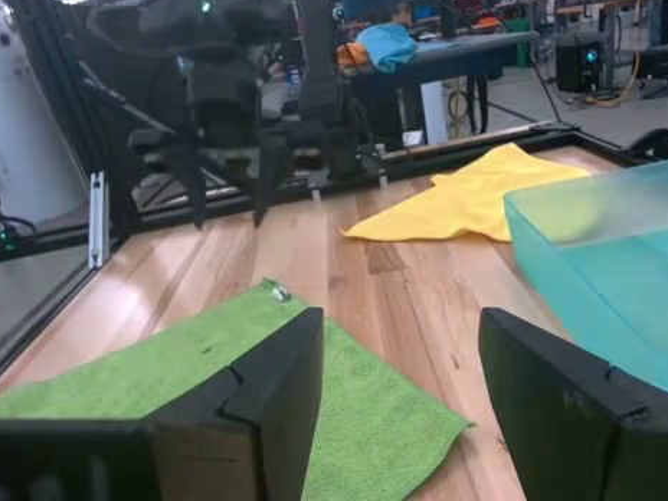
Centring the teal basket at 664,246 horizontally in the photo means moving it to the left.
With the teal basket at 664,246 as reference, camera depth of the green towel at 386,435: closer.
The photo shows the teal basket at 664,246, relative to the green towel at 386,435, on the right.
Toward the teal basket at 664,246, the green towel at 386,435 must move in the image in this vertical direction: up.
